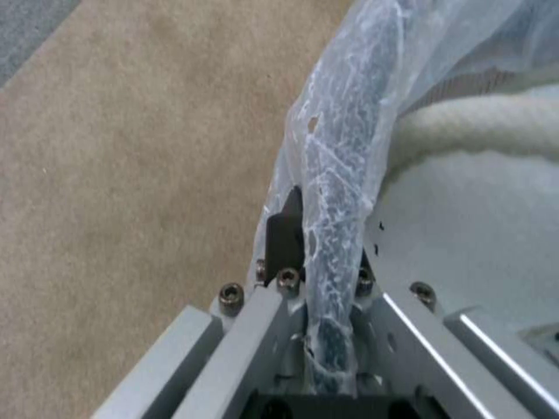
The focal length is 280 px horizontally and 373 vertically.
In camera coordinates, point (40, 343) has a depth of 0.371 metres.
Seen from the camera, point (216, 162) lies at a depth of 0.490 metres.
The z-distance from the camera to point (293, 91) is 0.559 metres.
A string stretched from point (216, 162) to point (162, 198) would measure 0.099 metres.
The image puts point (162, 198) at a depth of 0.458 metres.
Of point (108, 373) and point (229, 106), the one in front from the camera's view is point (108, 373).
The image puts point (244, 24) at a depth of 0.596 metres.
